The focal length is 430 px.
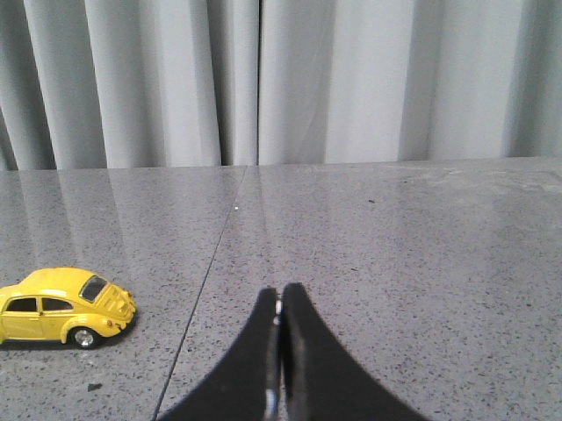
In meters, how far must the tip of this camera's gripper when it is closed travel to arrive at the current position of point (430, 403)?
0.152

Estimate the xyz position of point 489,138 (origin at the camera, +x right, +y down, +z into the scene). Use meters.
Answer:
(0.335, -0.099, 0.693)

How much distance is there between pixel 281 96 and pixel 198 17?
0.543 feet

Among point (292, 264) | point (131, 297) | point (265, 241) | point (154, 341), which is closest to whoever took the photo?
point (154, 341)

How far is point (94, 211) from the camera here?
52.1cm

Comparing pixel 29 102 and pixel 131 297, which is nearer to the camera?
pixel 131 297

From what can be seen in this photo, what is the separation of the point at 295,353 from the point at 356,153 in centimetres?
65.0

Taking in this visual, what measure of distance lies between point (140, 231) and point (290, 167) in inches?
11.42

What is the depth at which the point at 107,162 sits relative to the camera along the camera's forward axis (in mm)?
728

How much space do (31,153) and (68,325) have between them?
0.562 m

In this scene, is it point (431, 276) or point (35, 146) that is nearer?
point (431, 276)

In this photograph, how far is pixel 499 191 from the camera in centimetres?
53.8

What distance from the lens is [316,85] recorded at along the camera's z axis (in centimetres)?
68.1

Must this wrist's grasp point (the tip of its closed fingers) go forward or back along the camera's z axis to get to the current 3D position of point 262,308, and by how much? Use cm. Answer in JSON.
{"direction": "back", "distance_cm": 1.8}

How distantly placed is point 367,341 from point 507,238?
217mm

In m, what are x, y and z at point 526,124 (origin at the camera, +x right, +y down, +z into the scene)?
(0.399, -0.123, 0.703)

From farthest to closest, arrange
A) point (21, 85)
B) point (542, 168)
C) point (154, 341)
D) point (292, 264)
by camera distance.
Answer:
1. point (21, 85)
2. point (542, 168)
3. point (292, 264)
4. point (154, 341)

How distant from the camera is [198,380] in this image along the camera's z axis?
0.248 meters

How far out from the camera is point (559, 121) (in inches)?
26.95

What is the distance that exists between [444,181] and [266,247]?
0.307m

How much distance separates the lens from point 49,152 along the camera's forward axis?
2.475 ft

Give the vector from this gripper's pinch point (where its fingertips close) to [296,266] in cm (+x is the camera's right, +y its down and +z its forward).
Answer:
(1.2, 2.5, 25.6)

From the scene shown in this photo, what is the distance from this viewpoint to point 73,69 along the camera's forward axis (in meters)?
0.702

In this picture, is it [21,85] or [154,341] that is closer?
[154,341]

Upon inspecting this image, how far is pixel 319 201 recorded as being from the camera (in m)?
0.530

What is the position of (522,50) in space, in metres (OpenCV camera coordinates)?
(0.360, -0.222, 0.645)

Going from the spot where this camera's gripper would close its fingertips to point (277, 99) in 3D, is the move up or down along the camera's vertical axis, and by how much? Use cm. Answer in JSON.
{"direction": "up", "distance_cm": 18.8}
